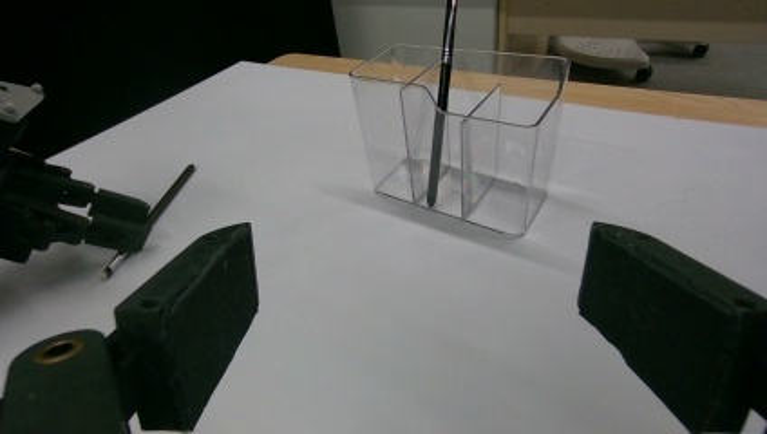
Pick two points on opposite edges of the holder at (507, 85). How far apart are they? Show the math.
Physical span ≈ 11.3 cm
Opposite edges: (434, 210), (462, 52)
Apparent span = sqrt((462 - 434)^2 + (210 - 52)^2) = 160 px
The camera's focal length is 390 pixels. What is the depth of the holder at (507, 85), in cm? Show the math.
Distance = focal length * physical span / apparent span = 390 * 11.3 / 160 = 27.5 cm
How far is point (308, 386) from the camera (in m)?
0.210
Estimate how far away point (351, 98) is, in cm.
47.6
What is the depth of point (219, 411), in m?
0.206
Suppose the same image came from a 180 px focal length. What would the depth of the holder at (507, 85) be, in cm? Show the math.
Distance = focal length * physical span / apparent span = 180 * 11.3 / 160 = 12.7 cm
